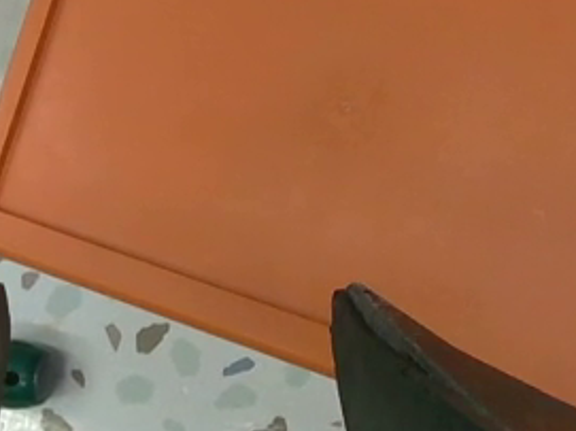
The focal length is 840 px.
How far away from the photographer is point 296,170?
0.267 metres

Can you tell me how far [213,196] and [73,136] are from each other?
53mm

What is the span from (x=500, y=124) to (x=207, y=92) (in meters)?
0.091

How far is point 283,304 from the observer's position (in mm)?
264

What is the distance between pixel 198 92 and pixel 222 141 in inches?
0.71

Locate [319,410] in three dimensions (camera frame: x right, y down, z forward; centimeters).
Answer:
(1.4, 9.3, 40.5)

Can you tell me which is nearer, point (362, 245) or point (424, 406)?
point (424, 406)

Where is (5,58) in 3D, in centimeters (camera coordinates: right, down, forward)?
(-15.3, -8.5, 43.5)

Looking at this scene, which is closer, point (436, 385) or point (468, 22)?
point (436, 385)

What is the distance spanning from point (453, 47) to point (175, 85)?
3.47 inches

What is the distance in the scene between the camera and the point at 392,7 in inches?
10.50

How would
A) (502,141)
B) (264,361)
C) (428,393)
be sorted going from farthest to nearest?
1. (264,361)
2. (502,141)
3. (428,393)

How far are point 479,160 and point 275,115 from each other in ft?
0.208

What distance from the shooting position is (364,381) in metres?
0.128

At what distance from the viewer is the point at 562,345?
254 millimetres

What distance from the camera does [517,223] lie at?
258mm

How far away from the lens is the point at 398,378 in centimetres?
10.9

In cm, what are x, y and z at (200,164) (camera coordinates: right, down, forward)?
(-2.9, -1.7, 27.0)

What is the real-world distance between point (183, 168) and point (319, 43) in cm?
5.9

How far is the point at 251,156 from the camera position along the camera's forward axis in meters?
0.269

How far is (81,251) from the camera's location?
0.883ft

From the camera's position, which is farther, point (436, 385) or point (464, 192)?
point (464, 192)

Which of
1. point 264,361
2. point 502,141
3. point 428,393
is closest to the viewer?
point 428,393
